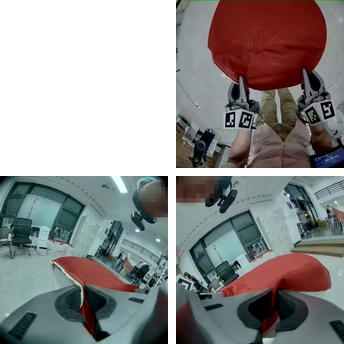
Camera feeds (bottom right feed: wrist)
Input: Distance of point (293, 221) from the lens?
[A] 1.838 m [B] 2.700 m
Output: [A] 1.838 m
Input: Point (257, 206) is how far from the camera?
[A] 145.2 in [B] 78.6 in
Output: [B] 78.6 in
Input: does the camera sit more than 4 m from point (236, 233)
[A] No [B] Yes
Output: [A] No
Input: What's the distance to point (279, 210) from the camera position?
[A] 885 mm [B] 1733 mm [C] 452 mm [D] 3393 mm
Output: [B] 1733 mm
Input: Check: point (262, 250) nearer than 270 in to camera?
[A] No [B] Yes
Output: [B] Yes
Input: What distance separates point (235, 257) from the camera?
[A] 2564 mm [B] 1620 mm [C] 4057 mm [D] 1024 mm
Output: [A] 2564 mm
